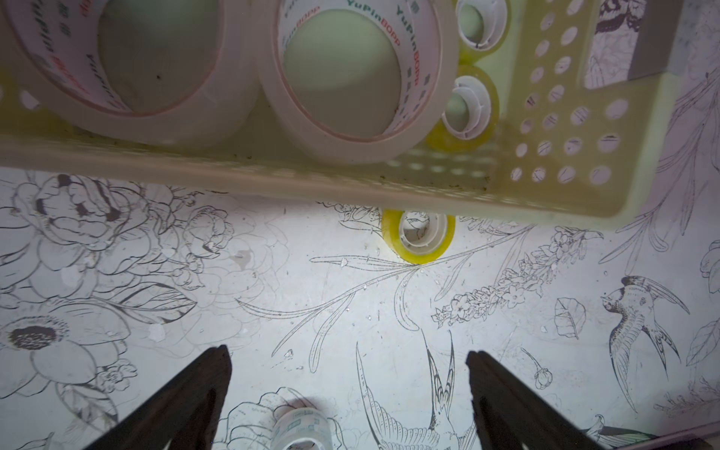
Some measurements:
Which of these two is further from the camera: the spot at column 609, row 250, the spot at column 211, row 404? the spot at column 609, row 250
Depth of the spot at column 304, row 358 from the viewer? 18.7cm
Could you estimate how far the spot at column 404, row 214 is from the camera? 18.0cm
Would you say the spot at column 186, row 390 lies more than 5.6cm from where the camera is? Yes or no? yes
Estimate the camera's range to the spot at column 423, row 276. 19.5cm
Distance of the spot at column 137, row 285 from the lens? 15.8cm
